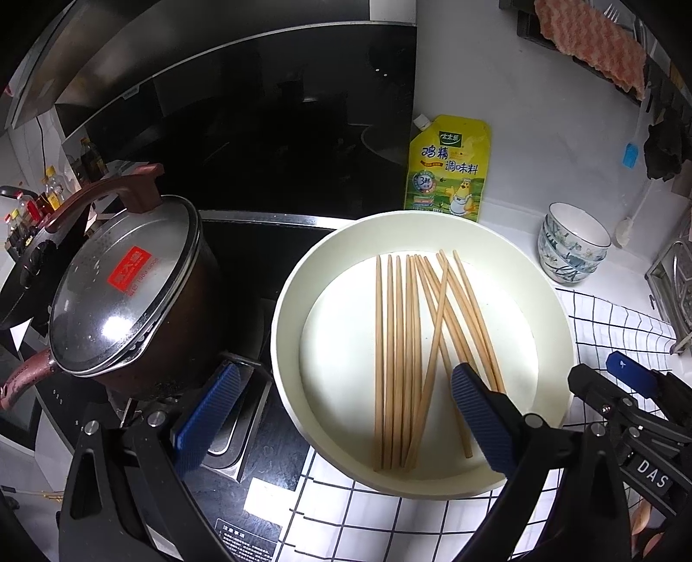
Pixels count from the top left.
Measured in 3D, the distance from the point at (459, 420) to the point at (144, 190) is 35 cm.
Out of the point at (219, 502) and the point at (245, 286), closest to the camera is the point at (219, 502).
The distance from the point at (414, 261) to the point at (152, 131) is 49 cm.
Of the two, the point at (144, 190) and the point at (152, 131), the one nearest the camera is the point at (144, 190).
From where the picture was taken, the point at (459, 420) is about 21 cm away.
